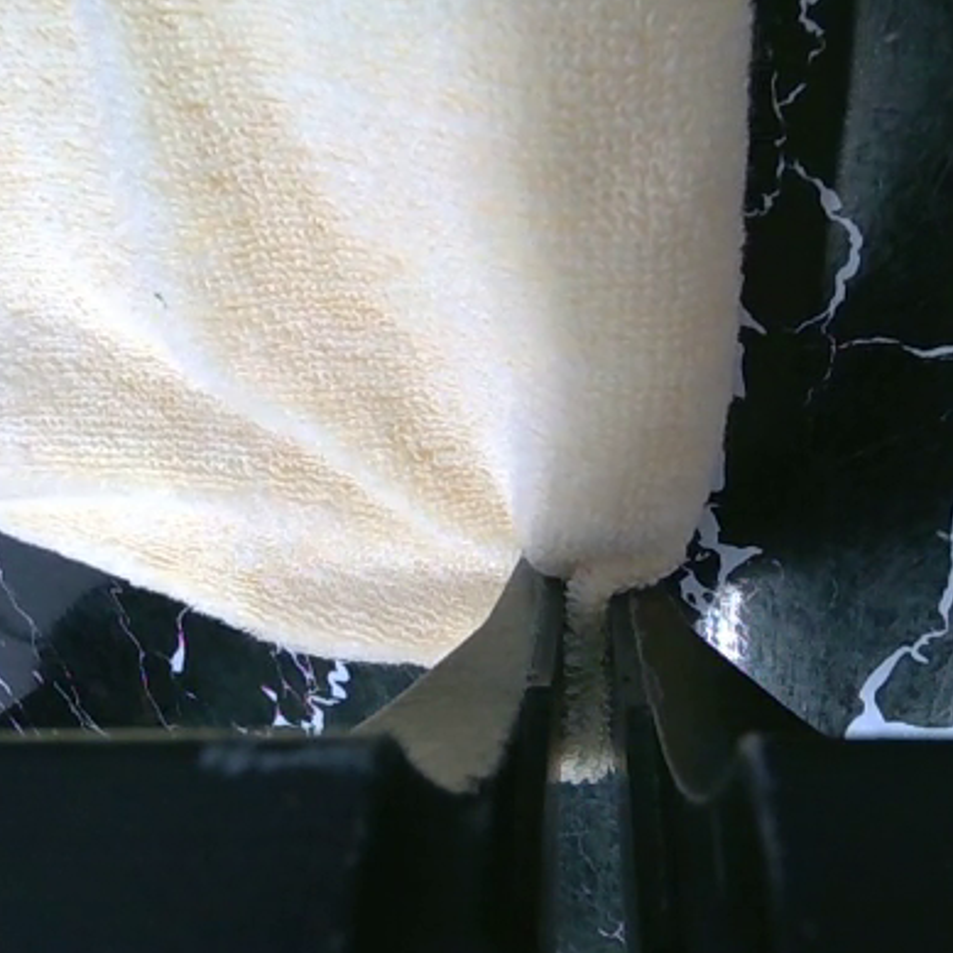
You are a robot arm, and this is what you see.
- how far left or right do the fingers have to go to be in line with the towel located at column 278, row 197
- Left by 4.3 centimetres.
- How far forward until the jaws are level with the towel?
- 3.0 centimetres.
